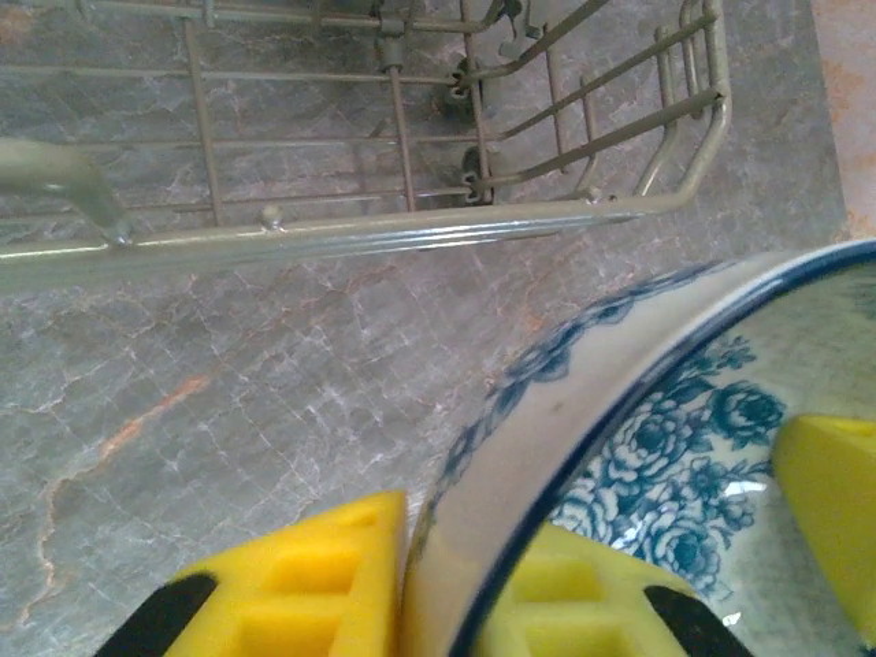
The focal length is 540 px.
On which side, left or right, of the fingers is the patterned bowl at pixel (624, 472)?
Answer: Right
Moving forward 1.4 in along where it's aimed, does the hand stay short of the patterned bowl at pixel (624, 472)? True or false?
Answer: False
